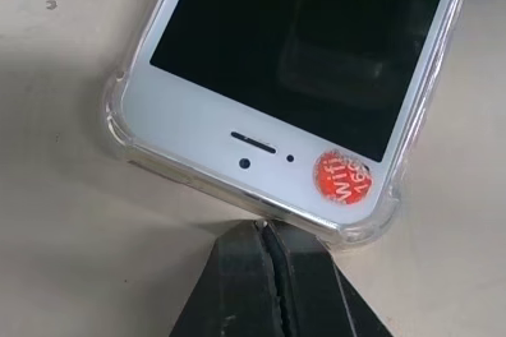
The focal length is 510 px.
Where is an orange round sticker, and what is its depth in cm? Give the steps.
Position in the image: (343, 176)
Edges: (314, 167), (369, 192)
Size in pixels = √((369 - 314)² + (192 - 167)²) = 60 px
Actual size ≈ 1.2 cm
Distance from the camera = focal length × actual size / size in pixels = 510 × 1.2 / 60 = 10.2 cm
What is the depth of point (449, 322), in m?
0.103
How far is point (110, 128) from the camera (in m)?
0.102
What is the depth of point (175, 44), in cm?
10.3
